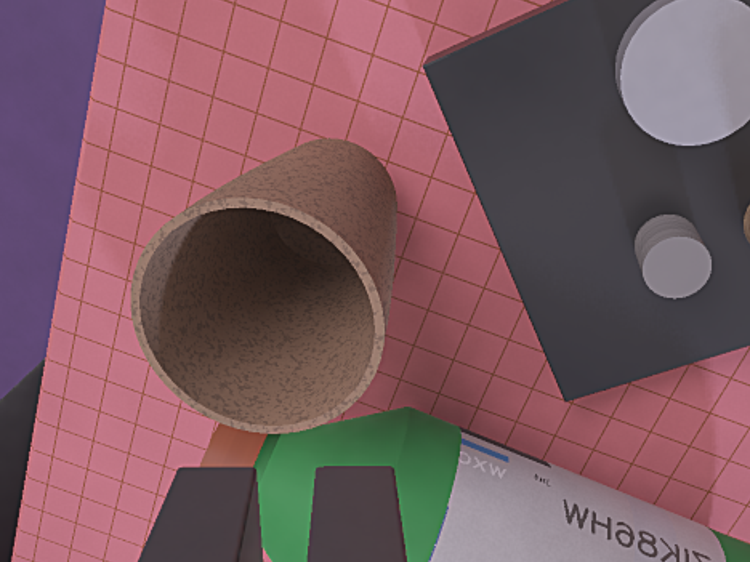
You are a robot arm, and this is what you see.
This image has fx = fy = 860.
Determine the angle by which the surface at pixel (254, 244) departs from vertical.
7 deg
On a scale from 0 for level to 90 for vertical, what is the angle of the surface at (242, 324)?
84 deg
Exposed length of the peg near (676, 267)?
1.6 cm
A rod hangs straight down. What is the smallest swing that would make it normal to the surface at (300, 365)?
85 deg
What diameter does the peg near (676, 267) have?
1.6 cm
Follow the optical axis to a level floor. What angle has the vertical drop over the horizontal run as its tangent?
65 deg
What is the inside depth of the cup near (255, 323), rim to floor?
7.3 cm
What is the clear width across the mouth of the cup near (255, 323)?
4.8 cm
